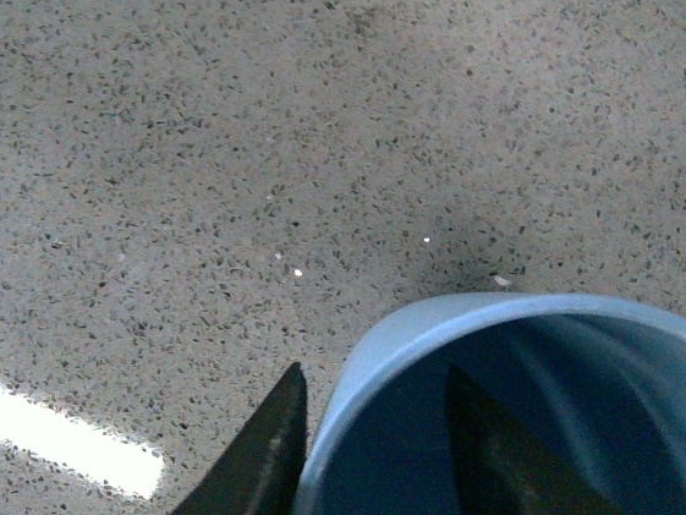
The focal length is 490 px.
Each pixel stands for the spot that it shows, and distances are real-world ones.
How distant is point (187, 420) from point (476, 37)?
0.17m

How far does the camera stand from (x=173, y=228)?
172mm

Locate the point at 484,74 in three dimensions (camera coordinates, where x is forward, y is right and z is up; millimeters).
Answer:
(176, 50, 65)

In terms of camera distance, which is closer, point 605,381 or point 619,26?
point 605,381

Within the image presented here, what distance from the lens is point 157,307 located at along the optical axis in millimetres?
170

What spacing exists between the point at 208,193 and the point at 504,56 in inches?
4.55

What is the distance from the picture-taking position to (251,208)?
173 millimetres

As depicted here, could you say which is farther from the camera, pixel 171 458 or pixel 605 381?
pixel 171 458

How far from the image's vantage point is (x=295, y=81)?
0.578 feet

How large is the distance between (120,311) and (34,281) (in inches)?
1.34

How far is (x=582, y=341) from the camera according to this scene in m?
0.11

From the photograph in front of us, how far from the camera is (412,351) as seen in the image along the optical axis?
0.07 meters

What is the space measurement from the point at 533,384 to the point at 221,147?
0.13 m

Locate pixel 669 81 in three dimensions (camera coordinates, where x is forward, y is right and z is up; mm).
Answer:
(176, 114, 61)

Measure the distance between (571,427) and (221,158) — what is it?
139mm

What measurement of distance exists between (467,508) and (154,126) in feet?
0.52

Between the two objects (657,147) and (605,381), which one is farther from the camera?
(657,147)

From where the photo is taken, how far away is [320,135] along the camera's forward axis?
6.88 inches

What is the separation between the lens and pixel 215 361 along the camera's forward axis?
0.17m

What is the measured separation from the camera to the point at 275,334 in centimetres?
17.0

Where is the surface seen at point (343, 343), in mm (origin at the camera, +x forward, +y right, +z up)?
(169, 0, -30)
